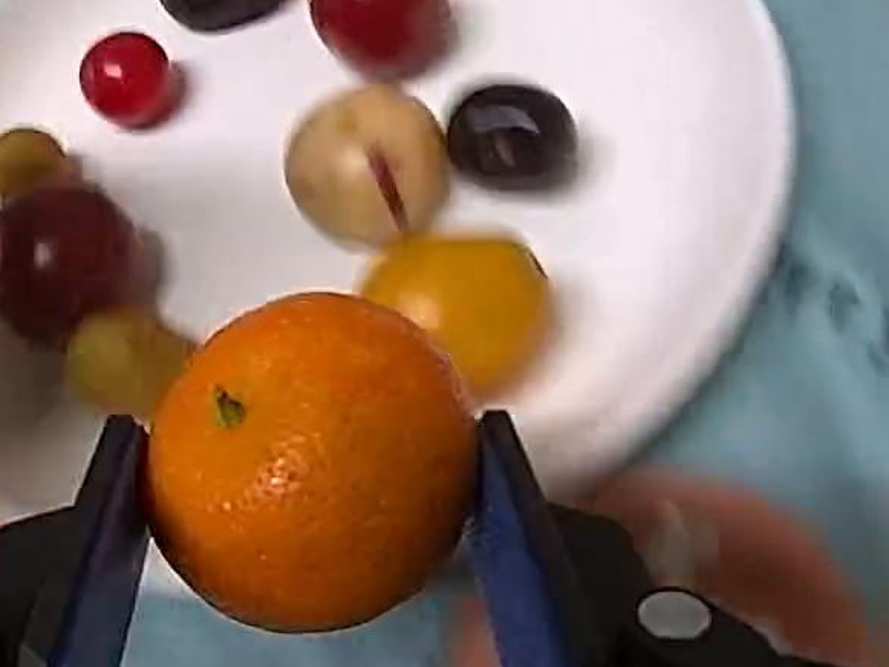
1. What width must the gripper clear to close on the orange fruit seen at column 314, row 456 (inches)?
I'd put it at 1.6 inches.
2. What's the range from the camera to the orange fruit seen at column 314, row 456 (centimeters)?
Its depth is about 10.3 centimeters.
